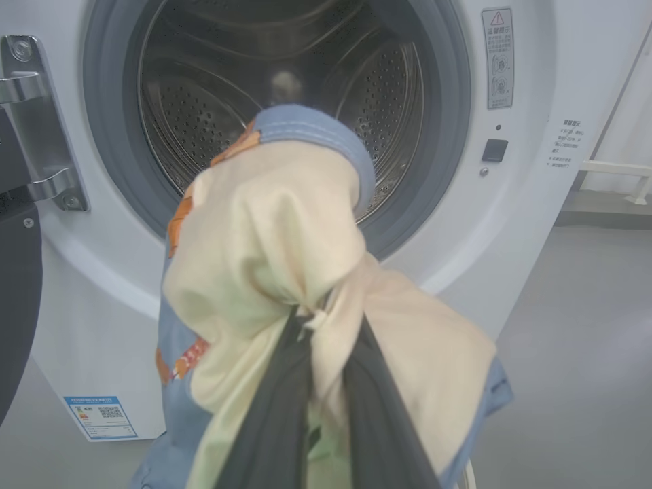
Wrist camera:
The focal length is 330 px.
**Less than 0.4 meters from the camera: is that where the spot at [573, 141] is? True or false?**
true

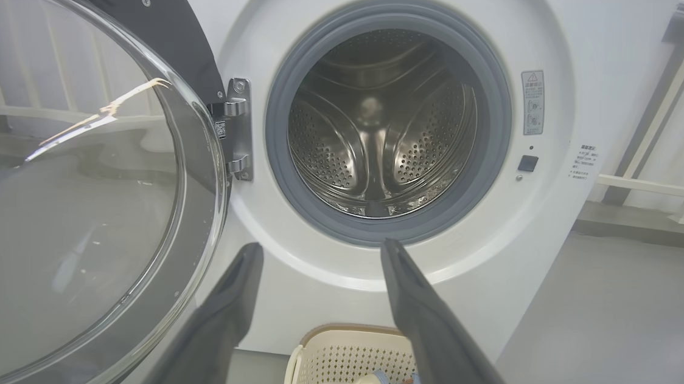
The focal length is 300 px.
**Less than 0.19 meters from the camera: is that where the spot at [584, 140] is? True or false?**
false

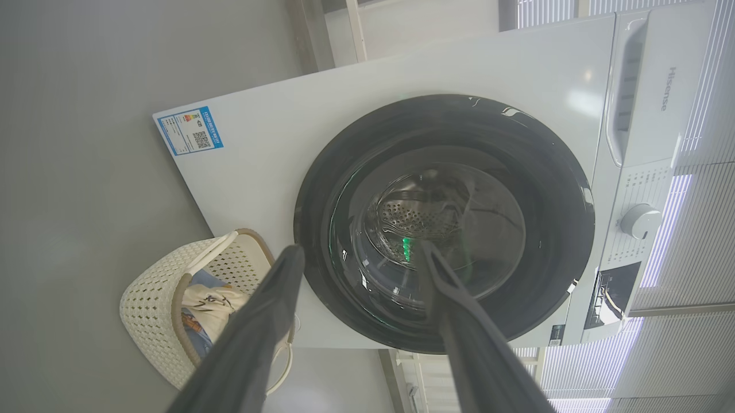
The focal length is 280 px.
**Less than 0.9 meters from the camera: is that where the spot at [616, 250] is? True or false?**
true

